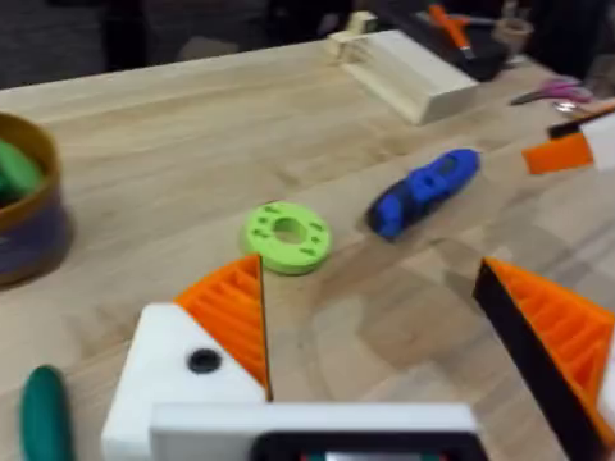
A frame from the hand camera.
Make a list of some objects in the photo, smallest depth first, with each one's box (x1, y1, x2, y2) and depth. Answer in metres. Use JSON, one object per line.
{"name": "green toy vegetable", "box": [20, 365, 74, 461], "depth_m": 0.310}
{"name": "green tape roll", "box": [242, 201, 332, 275], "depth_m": 0.495}
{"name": "blue handheld tool", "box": [366, 149, 479, 239], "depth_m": 0.519}
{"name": "orange pen", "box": [428, 3, 474, 59], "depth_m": 0.804}
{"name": "purple scissors", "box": [510, 76, 593, 105], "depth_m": 0.845}

